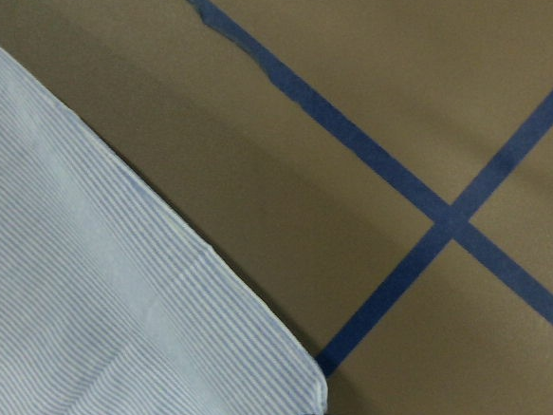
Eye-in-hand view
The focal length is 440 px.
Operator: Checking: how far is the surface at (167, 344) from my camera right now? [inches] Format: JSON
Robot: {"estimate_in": 7.6}
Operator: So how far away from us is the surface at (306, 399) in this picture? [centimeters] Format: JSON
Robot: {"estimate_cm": 17.3}
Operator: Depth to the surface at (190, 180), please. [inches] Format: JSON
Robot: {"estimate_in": 7.9}
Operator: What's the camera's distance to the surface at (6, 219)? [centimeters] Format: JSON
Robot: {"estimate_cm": 20.7}
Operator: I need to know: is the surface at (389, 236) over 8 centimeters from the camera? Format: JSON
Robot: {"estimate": true}
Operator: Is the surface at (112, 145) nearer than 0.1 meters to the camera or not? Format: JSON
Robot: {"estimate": false}
